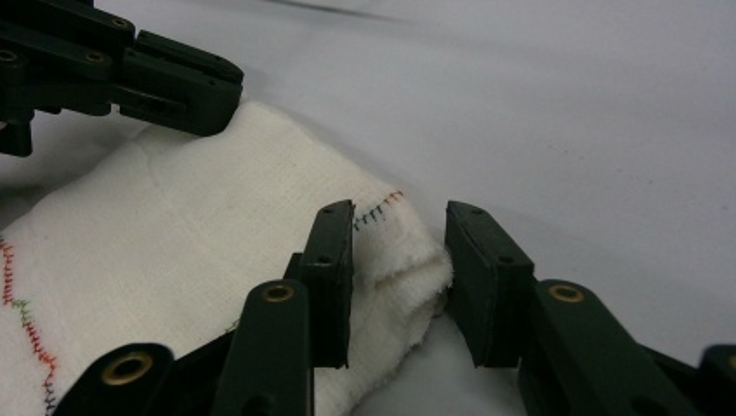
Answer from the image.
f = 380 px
the spot at pixel x=457, y=51 depth: 16 centimeters
the spot at pixel x=30, y=295 depth: 13 centimeters
the spot at pixel x=73, y=167 depth: 18 centimeters
the spot at pixel x=696, y=47 depth: 13 centimeters
the spot at pixel x=676, y=148 depth: 11 centimeters
the spot at pixel x=174, y=65 depth: 14 centimeters
real distance the spot at pixel x=283, y=286 to the spot at pixel x=696, y=47: 16 centimeters
